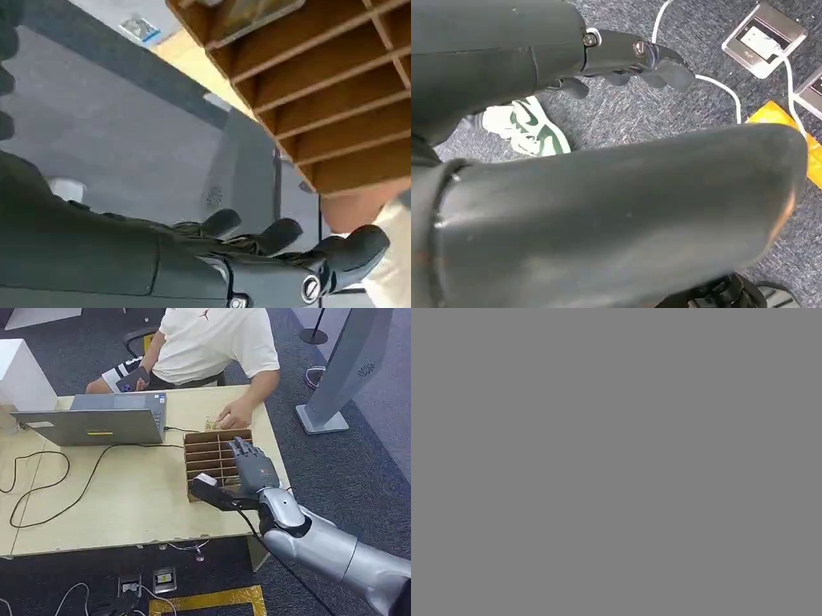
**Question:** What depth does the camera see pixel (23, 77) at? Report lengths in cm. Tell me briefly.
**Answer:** Depth: 174.1 cm.

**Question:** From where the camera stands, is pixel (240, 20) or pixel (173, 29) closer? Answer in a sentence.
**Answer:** That would be pixel (240, 20).

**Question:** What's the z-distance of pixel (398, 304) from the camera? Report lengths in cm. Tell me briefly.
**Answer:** 59.2 cm from the camera.

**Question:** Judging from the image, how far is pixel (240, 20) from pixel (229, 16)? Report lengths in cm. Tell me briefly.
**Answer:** Just about 1.7 cm.

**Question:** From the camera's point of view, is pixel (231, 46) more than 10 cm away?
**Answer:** yes

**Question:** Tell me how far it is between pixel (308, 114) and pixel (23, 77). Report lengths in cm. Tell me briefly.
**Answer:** Close to 173.1 cm.

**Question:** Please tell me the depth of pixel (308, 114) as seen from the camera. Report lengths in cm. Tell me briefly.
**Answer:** 23.5 cm, roughly.

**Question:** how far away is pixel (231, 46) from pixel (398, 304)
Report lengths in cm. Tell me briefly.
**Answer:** Just about 56.0 cm.

